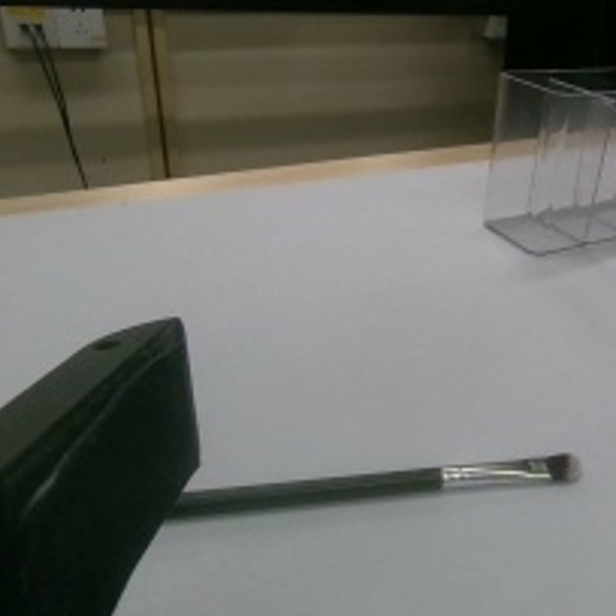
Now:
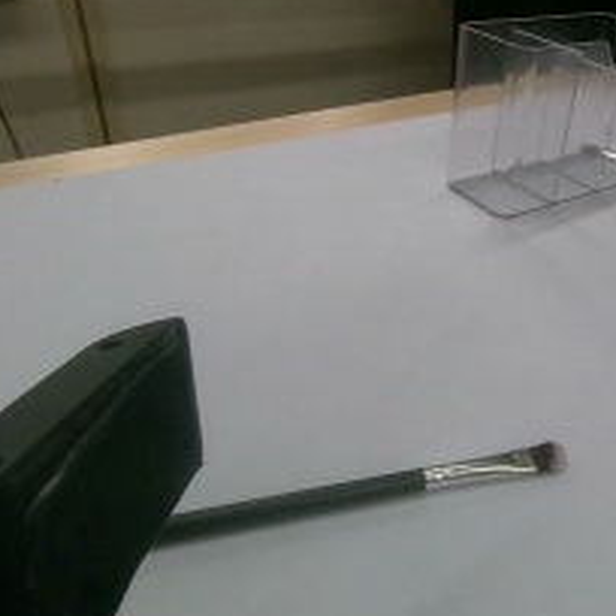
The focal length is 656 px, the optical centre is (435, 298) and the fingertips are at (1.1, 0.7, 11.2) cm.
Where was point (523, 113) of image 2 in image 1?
[558, 159]
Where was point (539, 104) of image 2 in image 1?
[573, 150]
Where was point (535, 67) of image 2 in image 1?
[570, 114]
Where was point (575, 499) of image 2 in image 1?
[588, 506]
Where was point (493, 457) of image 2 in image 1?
[509, 462]
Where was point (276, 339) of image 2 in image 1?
[301, 349]
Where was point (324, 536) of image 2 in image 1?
[339, 522]
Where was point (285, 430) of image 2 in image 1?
[307, 426]
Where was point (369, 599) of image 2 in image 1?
[378, 582]
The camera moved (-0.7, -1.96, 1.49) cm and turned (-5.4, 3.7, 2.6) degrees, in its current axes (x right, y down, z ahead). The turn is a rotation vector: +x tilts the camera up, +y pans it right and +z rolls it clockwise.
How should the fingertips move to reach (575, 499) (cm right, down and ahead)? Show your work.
In image 1: (588, 506)
Lens distortion: small
With the camera's turn undone = (588, 506) rotated by (5.4, -3.7, -2.6) degrees = (548, 432)
Disparity in y = 432 - 499 = -67 px
Pixels from centre = 432 - 298 = 134 px
Depth = (focal length * move down - pixels from centre * move ahead) / disparity = (656 * (-1.96) - 134 * 1.49) / (-67) = (-1285.76 - 199.66) / (-67) = -1485.42 / (-67) = 22.2 cm
Right of the camera = (x - centre x) * depth / focal length = (575 - 435) * 22.2 / 656 = 4.7 cm
Down from the camera = (y - centre y) * depth / focal length = (499 - 298) * 22.2 / 656 = 6.8 cm
Offset = (right, down, depth) - fingertips = (4.7, 6.8, 22.2) - (1.1, 0.7, 11.2) = (3.6, 6.1, 11.0) cm
If I closed now, would that point be between the fingertips? no
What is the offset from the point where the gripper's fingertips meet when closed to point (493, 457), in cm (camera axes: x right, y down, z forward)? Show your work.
In image 1: (509, 462)
Lens distortion: small
With the camera's turn undone = (509, 462) rotated by (5.4, -3.7, -2.6) degrees = (471, 394)
Disparity in y = 394 - 457 = -63 px
Pixels from centre = 394 - 298 = 96 px
Depth = (focal length * move down - pixels from centre * move ahead) / disparity = (656 * (-1.96) - 96 * 1.49) / (-63) = (-1285.76 - 143.04) / (-63) = -1428.8 / (-63) = 22.7 cm
Right of the camera = (x - centre x) * depth / focal length = (493 - 435) * 22.7 / 656 = 2.0 cm
Down from the camera = (y - centre y) * depth / focal length = (457 - 298) * 22.7 / 656 = 5.5 cm
Offset = (right, down, depth) - fingertips = (2.0, 5.5, 22.7) - (1.1, 0.7, 11.2) = (0.9, 4.8, 11.5) cm
If I closed now, would that point be between the fingertips? no
